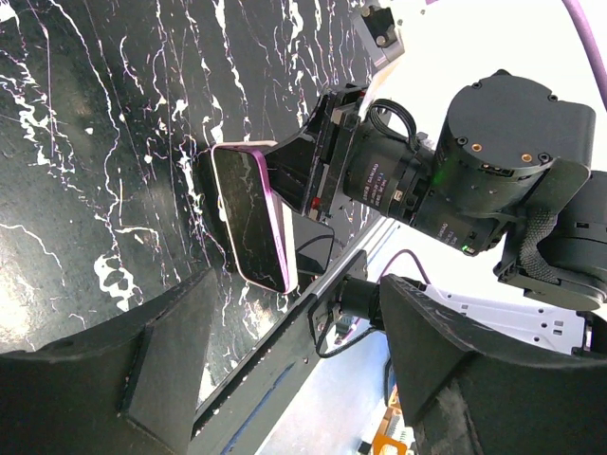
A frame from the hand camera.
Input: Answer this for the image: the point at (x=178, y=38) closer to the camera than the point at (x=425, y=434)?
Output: No
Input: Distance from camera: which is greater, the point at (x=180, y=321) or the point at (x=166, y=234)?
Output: The point at (x=166, y=234)
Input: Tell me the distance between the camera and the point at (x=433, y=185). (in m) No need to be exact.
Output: Around 0.22 metres
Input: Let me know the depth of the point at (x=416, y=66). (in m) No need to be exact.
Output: Around 0.68 metres
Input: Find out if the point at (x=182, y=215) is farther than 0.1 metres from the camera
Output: Yes
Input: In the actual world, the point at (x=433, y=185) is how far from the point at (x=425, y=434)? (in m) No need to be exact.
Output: Around 0.16 metres
